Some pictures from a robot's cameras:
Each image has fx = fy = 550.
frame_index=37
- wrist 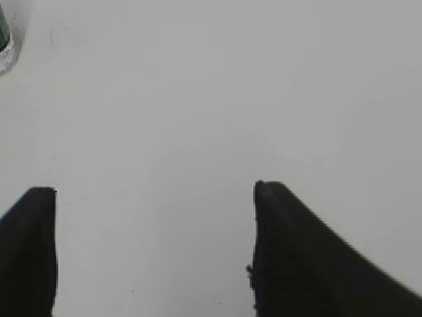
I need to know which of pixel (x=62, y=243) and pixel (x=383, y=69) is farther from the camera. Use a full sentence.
Out of pixel (x=62, y=243) and pixel (x=383, y=69), the one further from the camera is pixel (x=383, y=69).

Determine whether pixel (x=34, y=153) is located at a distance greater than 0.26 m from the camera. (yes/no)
yes

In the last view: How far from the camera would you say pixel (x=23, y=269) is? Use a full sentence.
Pixel (x=23, y=269) is at a depth of 0.093 m.

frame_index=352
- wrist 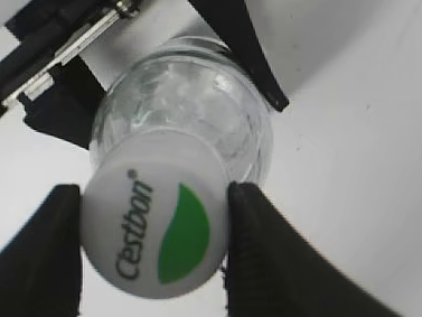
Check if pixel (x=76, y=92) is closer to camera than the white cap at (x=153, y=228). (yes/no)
no

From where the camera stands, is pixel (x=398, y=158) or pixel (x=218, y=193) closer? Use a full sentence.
Between pixel (x=398, y=158) and pixel (x=218, y=193), the one closer to the camera is pixel (x=218, y=193).

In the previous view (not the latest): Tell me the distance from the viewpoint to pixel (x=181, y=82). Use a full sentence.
The camera sees pixel (x=181, y=82) at a depth of 0.466 m.

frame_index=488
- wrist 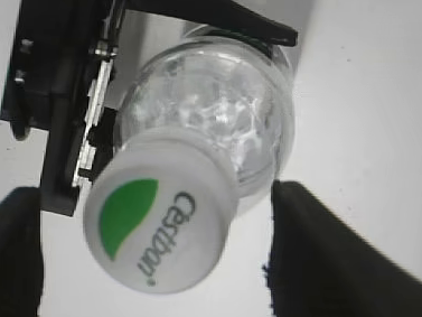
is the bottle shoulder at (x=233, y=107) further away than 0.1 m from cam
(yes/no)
yes

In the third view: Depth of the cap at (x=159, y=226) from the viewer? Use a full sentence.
The cap at (x=159, y=226) sits 0.107 m from the camera.

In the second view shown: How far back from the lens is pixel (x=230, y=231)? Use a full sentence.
Pixel (x=230, y=231) has a depth from the camera of 0.110 m.

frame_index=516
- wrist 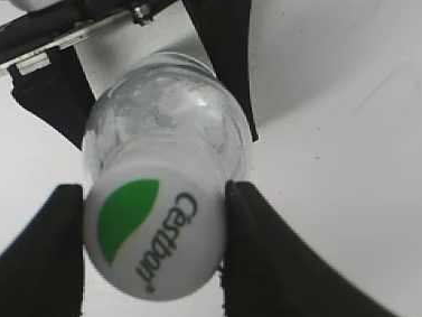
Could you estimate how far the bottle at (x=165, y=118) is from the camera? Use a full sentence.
The distance between the lens and the bottle at (x=165, y=118) is 0.151 m.

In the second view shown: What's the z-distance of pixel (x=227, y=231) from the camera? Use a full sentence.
The distance from the camera to pixel (x=227, y=231) is 0.107 m.

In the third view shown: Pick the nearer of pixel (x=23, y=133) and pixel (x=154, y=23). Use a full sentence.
Of pixel (x=154, y=23) and pixel (x=23, y=133), the one nearer the lens is pixel (x=23, y=133).

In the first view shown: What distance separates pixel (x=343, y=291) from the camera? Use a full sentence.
The estimated depth of pixel (x=343, y=291) from the camera is 0.082 m.

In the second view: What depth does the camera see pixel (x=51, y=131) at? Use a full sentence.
The estimated depth of pixel (x=51, y=131) from the camera is 0.211 m.

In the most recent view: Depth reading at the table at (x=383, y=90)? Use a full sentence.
In camera coordinates, the table at (x=383, y=90) has a depth of 0.285 m.

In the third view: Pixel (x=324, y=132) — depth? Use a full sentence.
The image puts pixel (x=324, y=132) at a depth of 0.285 m.

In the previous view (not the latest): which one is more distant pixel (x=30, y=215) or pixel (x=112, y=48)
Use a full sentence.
Between pixel (x=30, y=215) and pixel (x=112, y=48), the object deeper in the scene is pixel (x=112, y=48).

